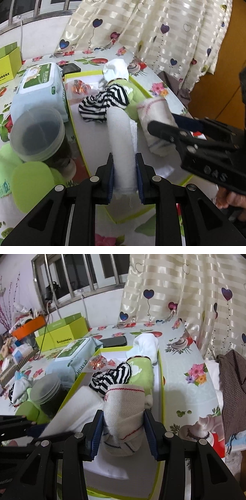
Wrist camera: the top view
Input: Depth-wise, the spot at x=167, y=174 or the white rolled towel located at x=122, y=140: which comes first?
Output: Looks like the white rolled towel located at x=122, y=140.
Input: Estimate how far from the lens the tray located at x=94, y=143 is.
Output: I'd say 16.6 cm.
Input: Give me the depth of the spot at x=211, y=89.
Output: The camera is 66.5 cm from the spot at x=211, y=89.
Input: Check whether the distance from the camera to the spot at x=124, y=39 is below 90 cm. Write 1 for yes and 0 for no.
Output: 1
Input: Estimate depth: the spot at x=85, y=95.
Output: Looks like 19.9 cm.
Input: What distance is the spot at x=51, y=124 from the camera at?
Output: Its depth is about 11.0 cm.
